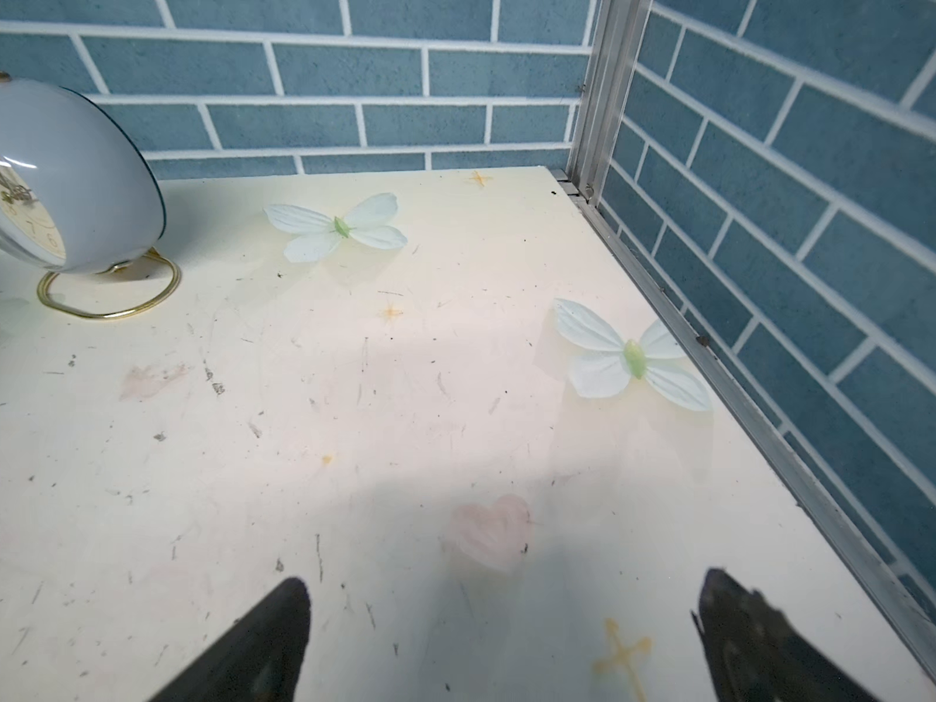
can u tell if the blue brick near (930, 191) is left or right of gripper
For the blue brick near (930, 191), it's right.
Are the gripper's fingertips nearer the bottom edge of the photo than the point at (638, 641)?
No.
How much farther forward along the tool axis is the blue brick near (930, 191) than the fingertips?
About 15.3 cm.
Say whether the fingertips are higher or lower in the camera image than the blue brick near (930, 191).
The fingertips are lower in the camera image.
